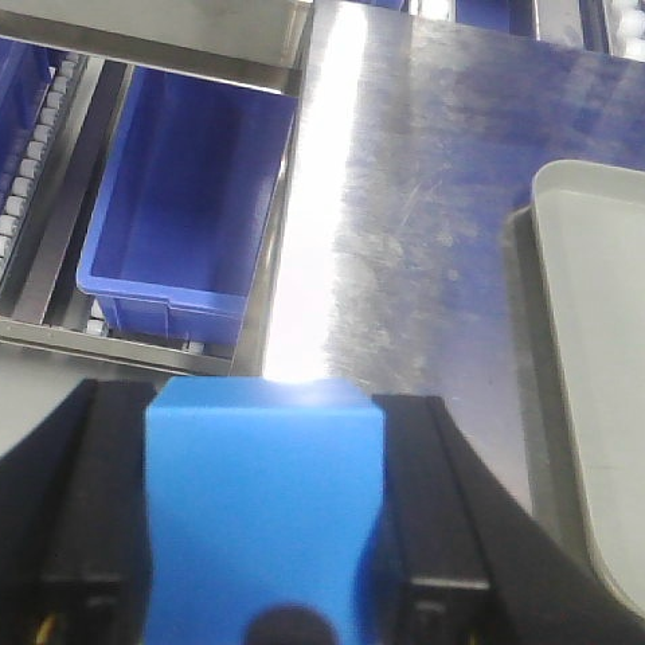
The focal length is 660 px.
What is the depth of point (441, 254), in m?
0.351
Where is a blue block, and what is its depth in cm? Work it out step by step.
Pixel: (266, 511)
Endpoints: (146, 510), (380, 512)
Size in the image = √((380 − 146)² + (512 − 510)²) = 234 px
True size ≈ 3.1 cm
Depth = focal length × true size / size in the image = 660 × 3.1 / 234 = 8.7 cm
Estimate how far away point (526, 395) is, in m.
0.310
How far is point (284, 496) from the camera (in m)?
0.090
